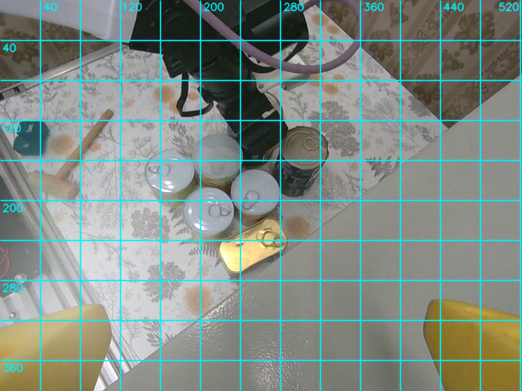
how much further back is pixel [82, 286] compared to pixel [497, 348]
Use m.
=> Close to 0.402m.
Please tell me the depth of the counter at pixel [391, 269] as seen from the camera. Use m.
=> 0.163m, roughly.
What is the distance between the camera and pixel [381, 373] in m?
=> I'd say 0.143m.
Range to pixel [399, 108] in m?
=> 0.656m or so.
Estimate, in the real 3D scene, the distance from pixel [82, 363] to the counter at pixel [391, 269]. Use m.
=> About 0.139m.
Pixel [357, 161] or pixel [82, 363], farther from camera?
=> Pixel [357, 161] is farther.
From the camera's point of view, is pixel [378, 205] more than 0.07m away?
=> yep
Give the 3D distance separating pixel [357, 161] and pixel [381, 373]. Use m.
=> I'd say 0.491m.
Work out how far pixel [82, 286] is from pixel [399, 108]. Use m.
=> Just about 0.661m.
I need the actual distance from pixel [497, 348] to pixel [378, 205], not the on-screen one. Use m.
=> I'd say 0.115m.
